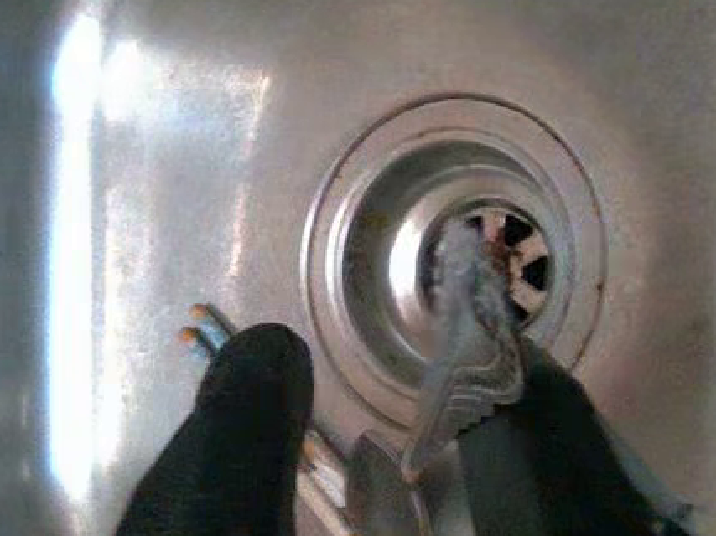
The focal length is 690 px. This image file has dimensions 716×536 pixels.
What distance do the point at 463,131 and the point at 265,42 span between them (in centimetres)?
8.9

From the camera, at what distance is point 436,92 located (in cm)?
21.5

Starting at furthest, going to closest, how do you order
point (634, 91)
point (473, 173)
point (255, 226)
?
point (255, 226) → point (473, 173) → point (634, 91)

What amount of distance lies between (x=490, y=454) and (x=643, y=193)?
118mm

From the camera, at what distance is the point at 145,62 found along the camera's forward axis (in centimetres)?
28.1

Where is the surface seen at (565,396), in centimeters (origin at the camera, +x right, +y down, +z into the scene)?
(2.3, 1.5, 7.7)

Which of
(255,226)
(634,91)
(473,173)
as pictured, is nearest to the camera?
(634,91)

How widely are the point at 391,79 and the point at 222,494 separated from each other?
18.3cm

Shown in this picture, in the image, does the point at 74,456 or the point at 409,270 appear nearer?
the point at 409,270

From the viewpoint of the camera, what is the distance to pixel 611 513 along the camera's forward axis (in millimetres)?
64

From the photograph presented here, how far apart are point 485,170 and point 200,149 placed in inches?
4.64

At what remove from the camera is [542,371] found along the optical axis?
0.08 metres

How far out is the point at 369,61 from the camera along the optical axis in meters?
0.23

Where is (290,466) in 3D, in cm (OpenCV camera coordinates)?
(-0.7, 2.2, 7.3)

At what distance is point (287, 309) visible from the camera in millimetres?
247

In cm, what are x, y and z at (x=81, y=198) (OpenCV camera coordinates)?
(-12.1, -3.0, 29.1)

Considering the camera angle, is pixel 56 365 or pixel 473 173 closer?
pixel 473 173

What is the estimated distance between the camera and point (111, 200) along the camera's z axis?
11.39 inches

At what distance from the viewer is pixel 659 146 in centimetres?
17.2

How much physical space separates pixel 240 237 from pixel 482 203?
0.308 ft

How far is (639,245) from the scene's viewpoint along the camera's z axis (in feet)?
0.57

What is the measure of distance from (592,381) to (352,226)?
0.310 feet

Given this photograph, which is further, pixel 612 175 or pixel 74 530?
pixel 74 530
